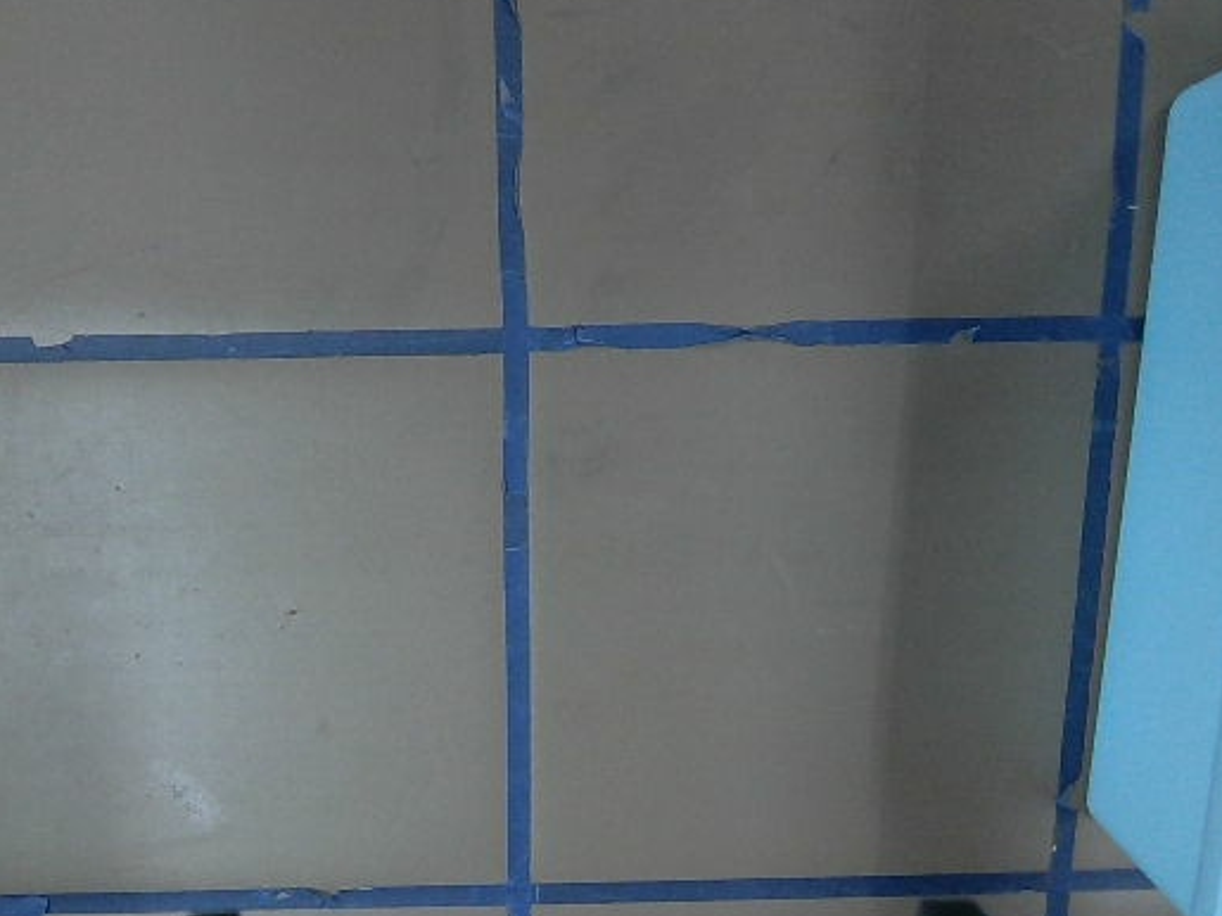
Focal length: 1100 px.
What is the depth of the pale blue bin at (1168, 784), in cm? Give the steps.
Actual size ≈ 28.3 cm
Opposite edges: (1167, 150), (1167, 893)
Size in pixels = 893 − 150 = 743 px
Distance from the camera = focal length × actual size / size in pixels = 1100 × 28.3 / 743 = 41.9 cm
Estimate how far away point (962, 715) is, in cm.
46.9
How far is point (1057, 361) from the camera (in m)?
0.439
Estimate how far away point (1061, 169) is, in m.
0.424
